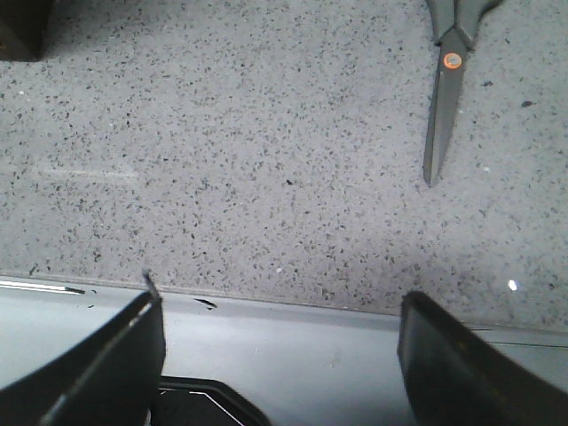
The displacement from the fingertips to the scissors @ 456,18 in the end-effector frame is 11.0 cm right, 8.3 cm up and 20.2 cm forward.
